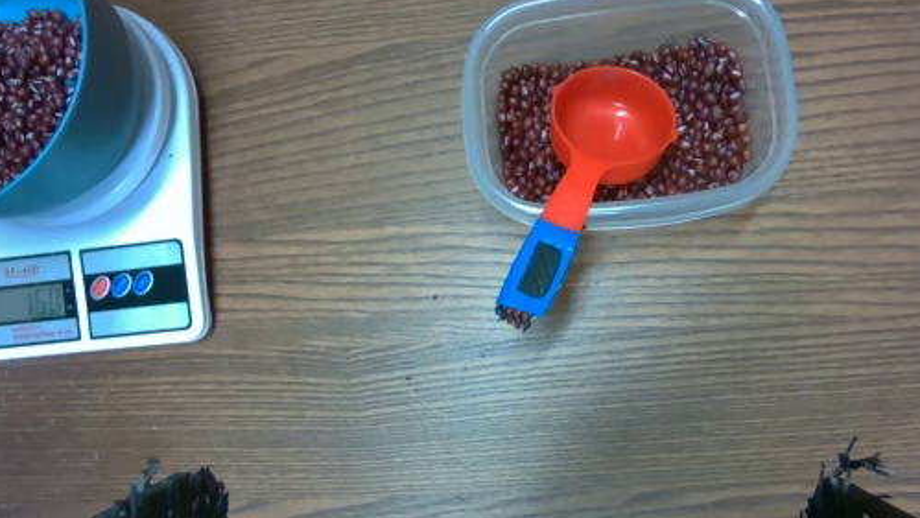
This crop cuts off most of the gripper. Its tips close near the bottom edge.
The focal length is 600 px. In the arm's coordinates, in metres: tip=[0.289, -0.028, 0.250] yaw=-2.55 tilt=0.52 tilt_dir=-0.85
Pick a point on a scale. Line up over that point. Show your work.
Scale: at (93, 281)
Going straight down, the gripper lands at: (553, 383)
Error right in the image: about -0.284 m
Error up in the image: about 0.060 m
Image right, in the arm's axes = (cos(yaw), sin(yaw)) = (cos(-2.55), sin(-2.55)) = (-0.830, -0.558)
Image up, in the arm's axes = (-sin(yaw), cos(yaw)) = (0.558, -0.830)
Move = error right * image right + error up * image up = -0.284 * (-0.830, -0.558) + 0.060 * (0.558, -0.830) = (0.269, 0.109) m
New position = tip + move = (0.289, -0.028) + (0.269, 0.109) = (0.558, 0.081) m
Distance to move = sqrt(0.269^2 + 0.109^2) = 0.290 m
Lined up before the move (within 0.02 m)? 0.290 >= 0.02, so no
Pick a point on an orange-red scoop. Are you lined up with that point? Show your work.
Orange-red scoop: at (611, 124)
Going straight down, the gripper lands at: (553, 383)
Error right in the image: about 0.031 m
Error up in the image: about 0.145 m
Image right, in the arm's axes = (cos(yaw), sin(yaw)) = (cos(-2.55), sin(-2.55)) = (-0.830, -0.558)
Image up, in the arm's axes = (-sin(yaw), cos(yaw)) = (0.558, -0.830)
Move = error right * image right + error up * image up = 0.031 * (-0.830, -0.558) + 0.145 * (0.558, -0.830) = (0.055, -0.138) m
New position = tip + move = (0.289, -0.028) + (0.055, -0.138) = (0.344, -0.166) m
Distance to move = sqrt(0.055^2 + (-0.138)^2) = 0.149 m
Lined up (within 0.02 m)? 0.149 >= 0.02, so no
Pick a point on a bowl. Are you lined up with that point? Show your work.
Bowl: at (10, 85)
Going straight down, the gripper lands at: (553, 383)
Error right in the image: about -0.318 m
Error up in the image: about 0.171 m
Image right, in the arm's axes = (cos(yaw), sin(yaw)) = (cos(-2.55), sin(-2.55)) = (-0.830, -0.558)
Image up, in the arm's axes = (-sin(yaw), cos(yaw)) = (0.558, -0.830)
Move = error right * image right + error up * image up = -0.318 * (-0.830, -0.558) + 0.171 * (0.558, -0.830) = (0.359, 0.036) m
New position = tip + move = (0.289, -0.028) + (0.359, 0.036) = (0.648, 0.008) m
Distance to move = sqrt(0.359^2 + 0.036^2) = 0.361 m
Lined up (within 0.02 m)? 0.361 >= 0.02, so no
